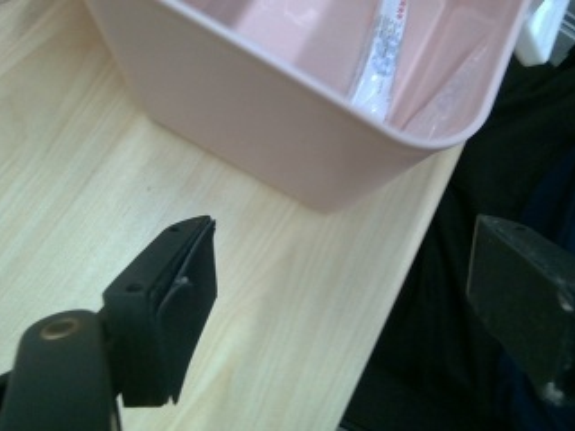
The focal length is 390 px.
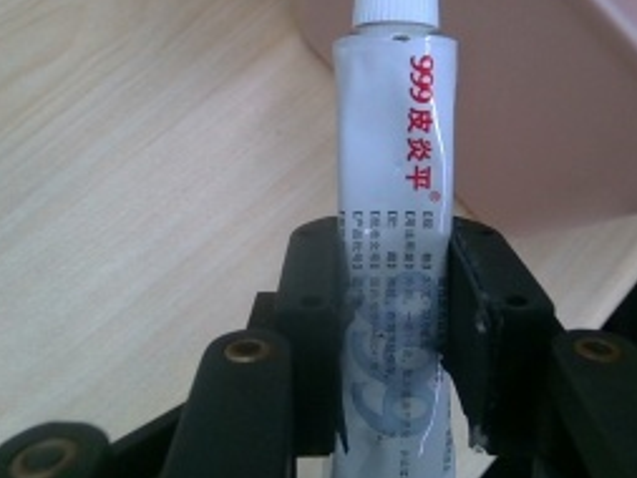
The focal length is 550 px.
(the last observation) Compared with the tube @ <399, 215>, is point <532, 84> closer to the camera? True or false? false
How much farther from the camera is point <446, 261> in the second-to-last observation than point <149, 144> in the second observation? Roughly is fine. 5 inches
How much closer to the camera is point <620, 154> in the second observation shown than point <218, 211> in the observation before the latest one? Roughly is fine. 4 inches
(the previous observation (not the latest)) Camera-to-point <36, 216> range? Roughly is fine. 8 inches
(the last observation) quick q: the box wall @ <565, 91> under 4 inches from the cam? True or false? false
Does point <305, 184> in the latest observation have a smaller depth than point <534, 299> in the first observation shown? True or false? false
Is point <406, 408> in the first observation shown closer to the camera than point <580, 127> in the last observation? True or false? false
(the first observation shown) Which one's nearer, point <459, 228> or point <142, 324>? point <142, 324>
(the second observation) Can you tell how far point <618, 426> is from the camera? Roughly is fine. 2 inches
